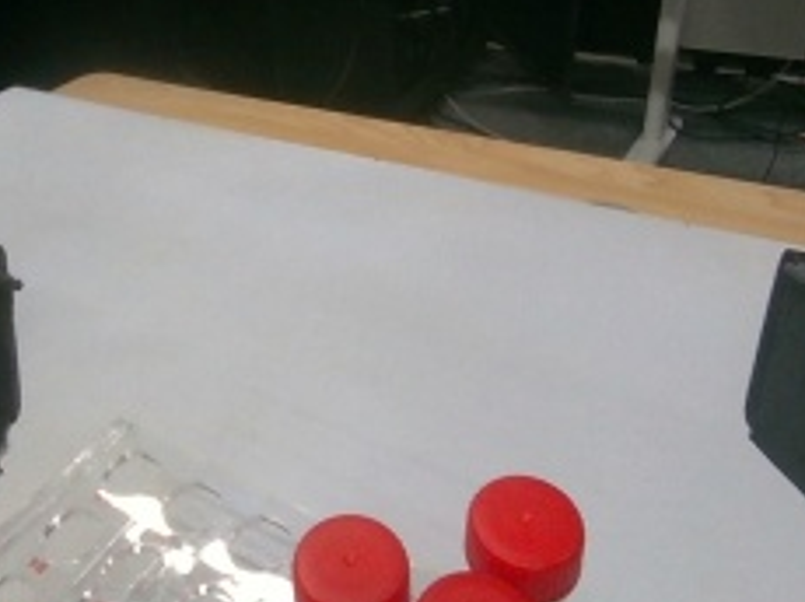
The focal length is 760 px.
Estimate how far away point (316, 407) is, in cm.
34.0
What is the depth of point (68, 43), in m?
1.563
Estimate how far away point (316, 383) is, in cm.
35.2
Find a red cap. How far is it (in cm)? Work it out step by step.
Location: (523, 537)
Edges: (502, 580), (553, 488)
Size in the image = √((553 - 502)² + (580 - 488)²) = 105 px
Real size ≈ 2.0 cm
Depth = focal length × real size / size in the image = 760 × 2.0 / 105 = 14.5 cm
